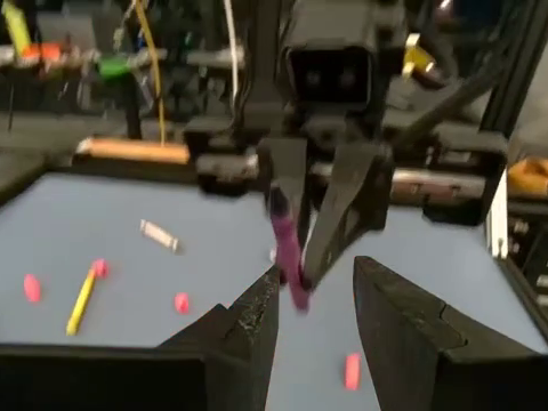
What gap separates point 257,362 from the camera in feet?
0.22

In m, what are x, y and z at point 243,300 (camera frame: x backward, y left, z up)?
(-0.077, 0.006, -0.020)

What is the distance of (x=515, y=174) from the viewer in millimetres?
1063

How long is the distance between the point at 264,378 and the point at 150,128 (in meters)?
2.74

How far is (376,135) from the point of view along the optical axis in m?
0.21

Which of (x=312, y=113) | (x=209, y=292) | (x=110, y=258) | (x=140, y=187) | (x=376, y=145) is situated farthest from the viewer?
(x=140, y=187)

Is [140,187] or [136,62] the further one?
[136,62]

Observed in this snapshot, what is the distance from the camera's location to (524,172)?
42.32 inches

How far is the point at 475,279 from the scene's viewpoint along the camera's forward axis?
0.46 metres

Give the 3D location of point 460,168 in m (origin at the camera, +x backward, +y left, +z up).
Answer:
(-0.201, -0.102, 0.020)

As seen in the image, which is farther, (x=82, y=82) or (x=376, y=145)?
(x=82, y=82)

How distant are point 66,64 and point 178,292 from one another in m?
1.90

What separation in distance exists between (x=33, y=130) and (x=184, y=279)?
336.7cm

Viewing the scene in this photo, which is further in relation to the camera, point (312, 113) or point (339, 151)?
point (312, 113)

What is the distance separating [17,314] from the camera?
37.5 cm

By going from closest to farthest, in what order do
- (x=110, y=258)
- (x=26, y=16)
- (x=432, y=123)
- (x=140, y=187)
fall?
1. (x=110, y=258)
2. (x=432, y=123)
3. (x=140, y=187)
4. (x=26, y=16)

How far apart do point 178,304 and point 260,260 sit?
121 millimetres

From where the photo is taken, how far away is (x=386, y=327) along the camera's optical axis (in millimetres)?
78

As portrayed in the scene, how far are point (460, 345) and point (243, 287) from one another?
382 millimetres

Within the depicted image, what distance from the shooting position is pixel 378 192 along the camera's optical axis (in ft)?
0.65

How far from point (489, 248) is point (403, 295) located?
52.1 centimetres

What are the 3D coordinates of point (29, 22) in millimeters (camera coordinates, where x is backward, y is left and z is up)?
(-2069, 1379, 1032)

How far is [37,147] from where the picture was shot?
279.6cm
